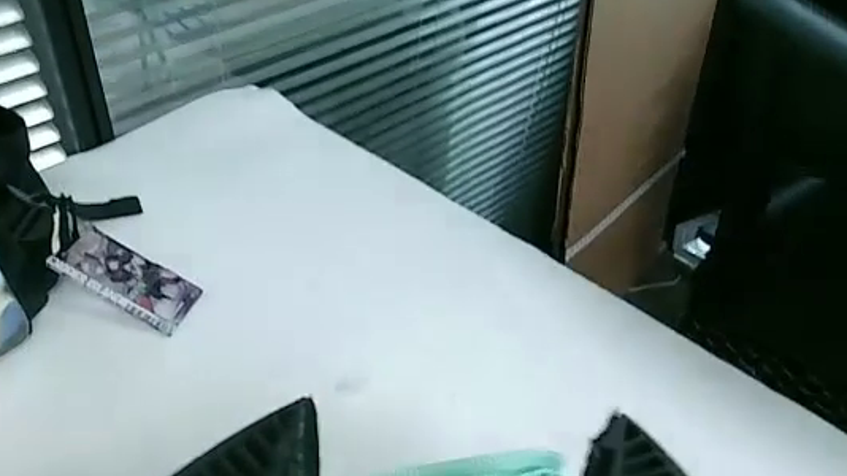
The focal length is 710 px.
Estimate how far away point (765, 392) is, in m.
0.477
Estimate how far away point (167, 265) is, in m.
0.549
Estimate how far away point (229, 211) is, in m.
0.599
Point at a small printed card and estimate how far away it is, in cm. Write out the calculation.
Pixel: (151, 292)
Opposite edges: (70, 246), (186, 313)
Apparent size = sqrt((186 - 70)**2 + (313 - 246)**2) = 134 px
Actual size ~ 9.3 cm
Depth = focal length * actual size / apparent size = 710 * 9.3 / 134 = 49.3 cm
